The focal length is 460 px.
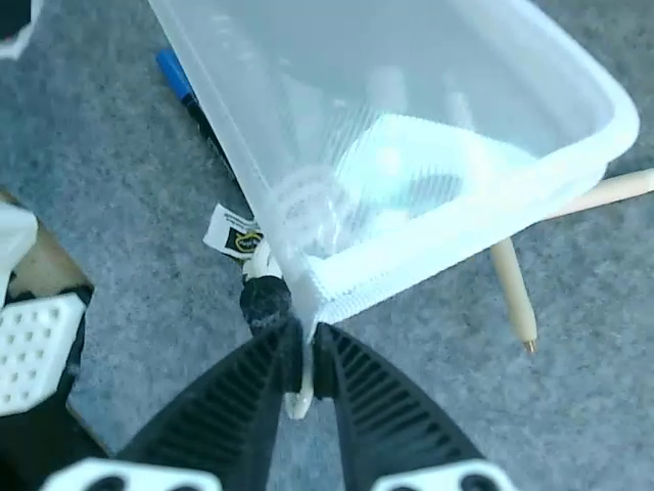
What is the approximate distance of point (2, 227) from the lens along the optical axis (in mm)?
205

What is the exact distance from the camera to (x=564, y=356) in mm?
244

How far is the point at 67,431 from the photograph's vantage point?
231 millimetres

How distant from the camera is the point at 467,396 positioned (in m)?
0.244

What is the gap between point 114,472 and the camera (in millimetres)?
71

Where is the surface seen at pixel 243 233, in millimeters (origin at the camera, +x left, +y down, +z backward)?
(50, -6, -237)

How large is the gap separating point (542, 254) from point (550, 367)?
2.37 inches

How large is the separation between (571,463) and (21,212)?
30.5cm

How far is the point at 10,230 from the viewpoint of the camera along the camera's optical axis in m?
0.210

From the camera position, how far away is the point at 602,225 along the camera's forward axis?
0.797ft

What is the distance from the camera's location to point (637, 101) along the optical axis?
243mm

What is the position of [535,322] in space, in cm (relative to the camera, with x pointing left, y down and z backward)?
(-9.3, 3.6, -22.0)

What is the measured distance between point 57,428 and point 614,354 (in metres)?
0.287

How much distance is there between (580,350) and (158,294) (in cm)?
22.3

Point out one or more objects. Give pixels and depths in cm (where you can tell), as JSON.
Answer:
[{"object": "pale stick", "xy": [612, 189], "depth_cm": 23.4}, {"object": "beige pencil", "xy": [511, 297], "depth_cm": 22.0}, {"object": "black knob", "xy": [265, 301]}, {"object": "small tag", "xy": [229, 233], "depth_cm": 23.7}]
